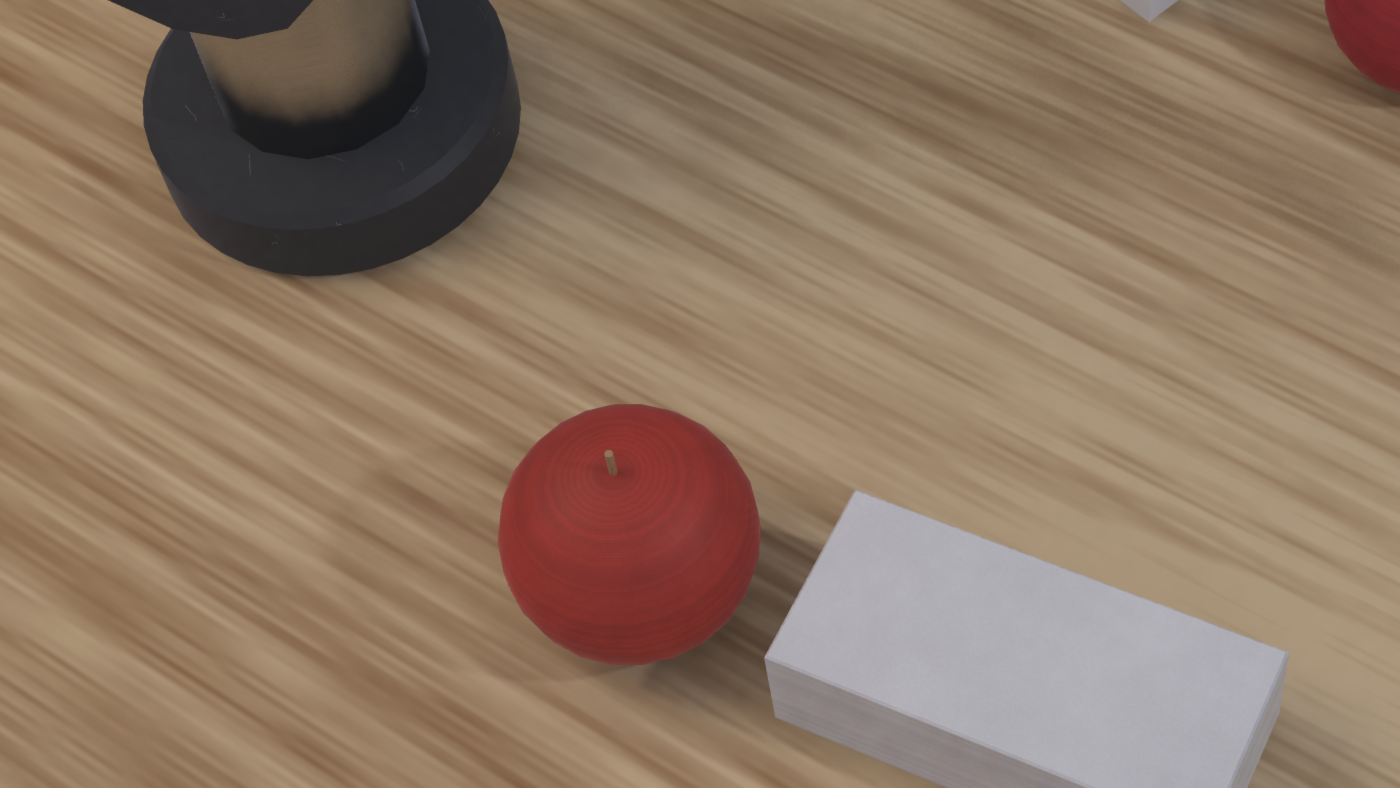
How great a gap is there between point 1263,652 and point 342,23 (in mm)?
350

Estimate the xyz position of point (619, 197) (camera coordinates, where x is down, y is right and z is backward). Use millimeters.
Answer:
(-68, -28, -936)

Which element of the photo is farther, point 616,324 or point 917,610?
point 616,324

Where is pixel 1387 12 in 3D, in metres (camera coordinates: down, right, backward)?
(-0.124, 0.223, -0.878)

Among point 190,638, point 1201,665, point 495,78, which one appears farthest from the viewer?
point 495,78

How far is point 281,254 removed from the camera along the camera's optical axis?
0.918m

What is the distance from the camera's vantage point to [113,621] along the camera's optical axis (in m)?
0.865

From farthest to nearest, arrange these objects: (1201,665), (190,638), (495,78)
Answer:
(495,78), (190,638), (1201,665)

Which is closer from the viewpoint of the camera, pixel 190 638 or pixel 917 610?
pixel 917 610

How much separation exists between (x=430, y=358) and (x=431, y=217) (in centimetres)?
4.9

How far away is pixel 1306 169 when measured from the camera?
0.911 m

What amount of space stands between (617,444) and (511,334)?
126 millimetres

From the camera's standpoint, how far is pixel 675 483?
31.02 inches

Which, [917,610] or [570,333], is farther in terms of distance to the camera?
[570,333]

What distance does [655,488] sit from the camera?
786 millimetres

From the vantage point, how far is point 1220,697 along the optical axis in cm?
76.4

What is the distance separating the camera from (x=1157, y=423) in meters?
0.863

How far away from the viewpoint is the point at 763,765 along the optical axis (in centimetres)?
81.3

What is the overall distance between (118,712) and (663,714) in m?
0.172

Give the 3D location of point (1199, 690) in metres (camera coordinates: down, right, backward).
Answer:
(0.084, 0.142, -0.766)

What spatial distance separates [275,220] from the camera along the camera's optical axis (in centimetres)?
90.4

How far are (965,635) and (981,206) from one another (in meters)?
0.190

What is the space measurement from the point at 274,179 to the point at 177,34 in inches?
3.10
